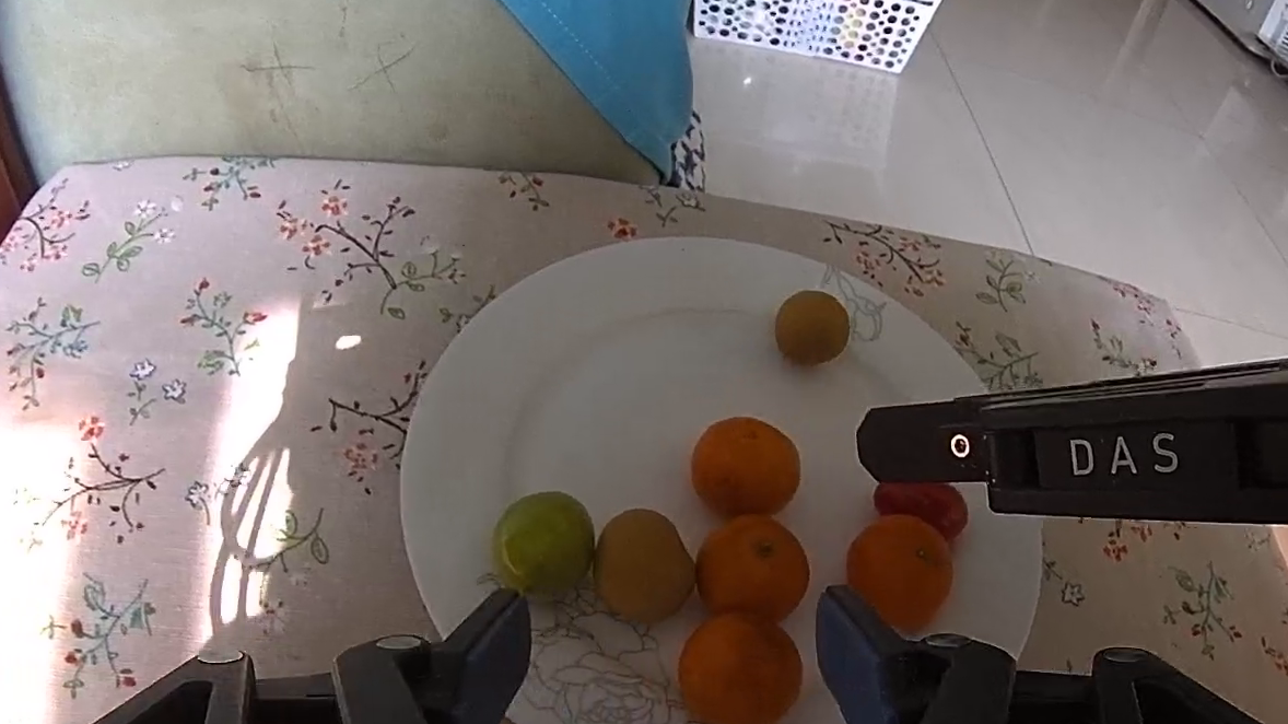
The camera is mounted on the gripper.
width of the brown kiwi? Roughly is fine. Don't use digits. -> Twenty-seven millimetres
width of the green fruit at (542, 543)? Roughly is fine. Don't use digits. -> Twenty-seven millimetres
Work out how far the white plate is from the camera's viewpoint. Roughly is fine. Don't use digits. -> Two hundred seventy-seven millimetres
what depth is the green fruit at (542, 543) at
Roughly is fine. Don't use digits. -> Two hundred seven millimetres
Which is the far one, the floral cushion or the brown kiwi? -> The floral cushion
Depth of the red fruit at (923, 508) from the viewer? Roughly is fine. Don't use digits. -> Two hundred forty-four millimetres
